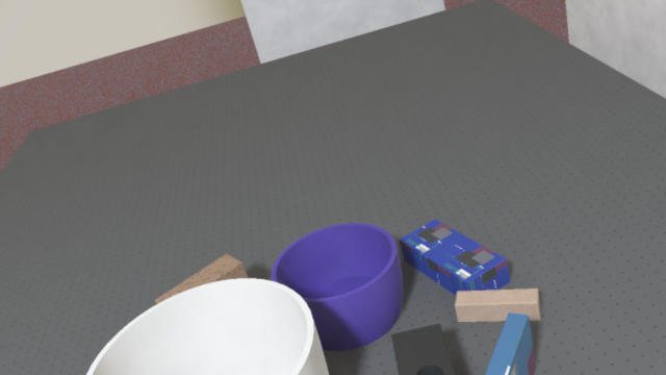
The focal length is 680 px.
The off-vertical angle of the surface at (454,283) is 0°.
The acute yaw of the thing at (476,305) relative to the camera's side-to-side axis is 15°.
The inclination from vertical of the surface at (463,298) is 89°.
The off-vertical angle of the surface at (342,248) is 4°.
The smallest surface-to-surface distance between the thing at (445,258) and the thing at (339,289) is 2.4 cm.
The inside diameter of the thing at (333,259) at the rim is 9.6 cm.
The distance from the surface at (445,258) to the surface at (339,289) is 9.7 cm.
